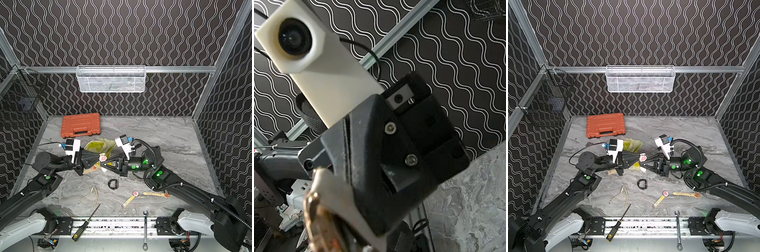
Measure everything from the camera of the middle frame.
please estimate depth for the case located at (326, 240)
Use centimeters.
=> About 5.9 cm.
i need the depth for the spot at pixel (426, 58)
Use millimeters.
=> Roughly 621 mm from the viewpoint.
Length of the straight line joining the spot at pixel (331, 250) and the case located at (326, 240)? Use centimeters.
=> Roughly 0.3 cm in a straight line.
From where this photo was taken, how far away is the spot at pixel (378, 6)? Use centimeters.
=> I'd estimate 57.0 cm.
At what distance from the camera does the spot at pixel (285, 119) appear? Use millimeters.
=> Maybe 668 mm.
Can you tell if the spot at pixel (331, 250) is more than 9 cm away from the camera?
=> No
